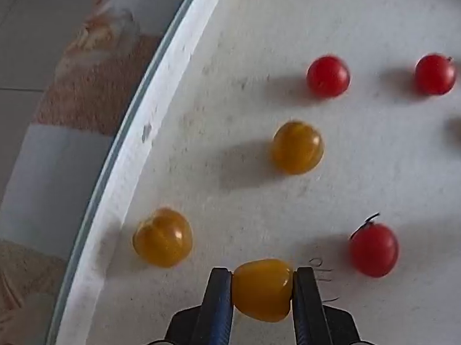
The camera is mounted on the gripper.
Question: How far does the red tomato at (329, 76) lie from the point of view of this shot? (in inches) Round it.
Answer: 6 inches, roughly.

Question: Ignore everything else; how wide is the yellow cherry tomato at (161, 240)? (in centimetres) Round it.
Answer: Looks like 2 centimetres.

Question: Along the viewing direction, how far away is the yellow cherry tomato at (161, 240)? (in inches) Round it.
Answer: The camera is 5 inches from the yellow cherry tomato at (161, 240).

